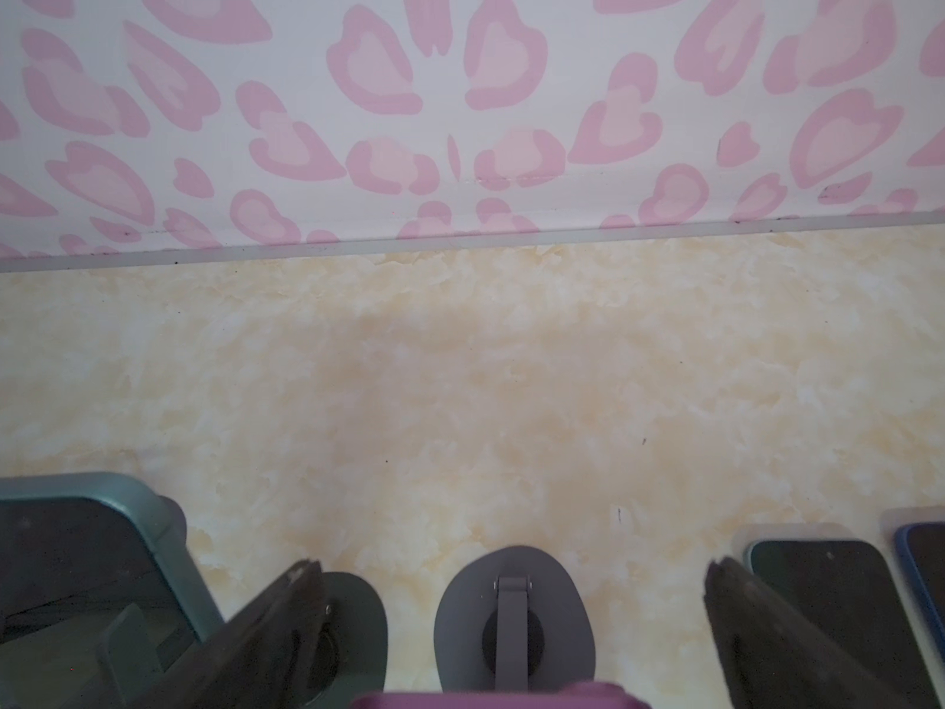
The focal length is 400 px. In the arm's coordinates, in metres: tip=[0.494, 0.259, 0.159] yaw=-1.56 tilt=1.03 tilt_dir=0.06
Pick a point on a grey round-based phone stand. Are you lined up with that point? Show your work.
Grey round-based phone stand: at (512, 619)
Where the gripper would land if it went straight down: (528, 604)
Error right in the picture ≈ -0.009 m
Error up in the picture ≈ -0.007 m
Picture right, in the arm's axes = (cos(yaw), sin(yaw)) = (cos(-1.56), sin(-1.56)) = (0.011, -1.000)
Picture up, in the arm's axes = (-sin(yaw), cos(yaw)) = (1.000, 0.011)
Move = error right × picture right + error up × picture up = -0.009 × (0.011, -1.000) + (-0.007) × (1.000, 0.011) = (-0.007, 0.009) m
Goal = tip + move = (0.494, 0.259) + (-0.007, 0.009) = (0.487, 0.268) m
Length of the move = √((-0.007)² + 0.009²) = 0.011 m
Lined up (within 0.02 m)? 0.011 < 0.02, so yes
